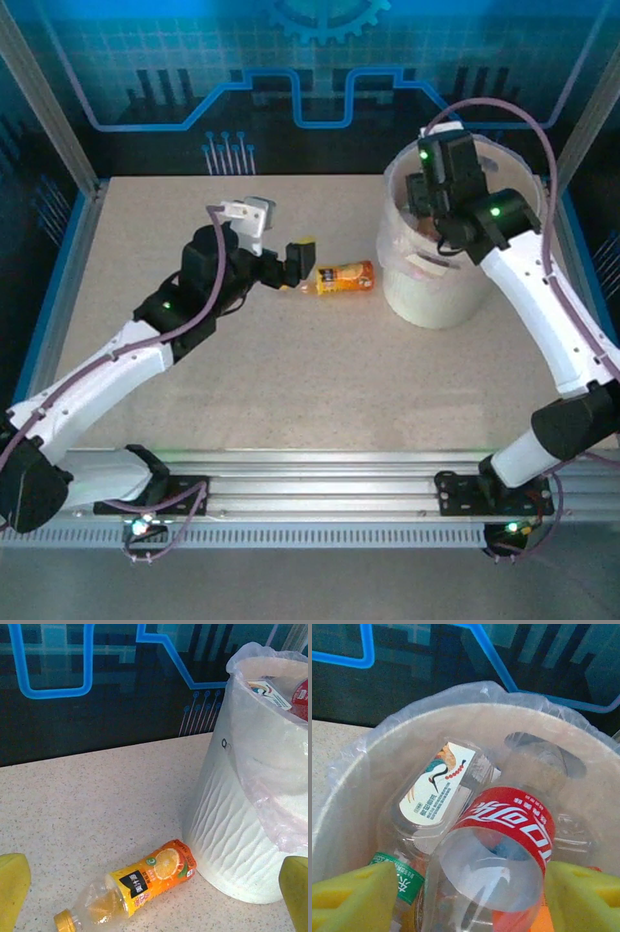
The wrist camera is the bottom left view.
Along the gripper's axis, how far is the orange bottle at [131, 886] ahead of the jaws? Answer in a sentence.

The remaining forward travel before the fingers are even with the orange bottle at [131, 886] is 15.9 centimeters.

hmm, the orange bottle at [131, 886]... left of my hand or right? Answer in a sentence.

The orange bottle at [131, 886] is positioned to the gripper's left.

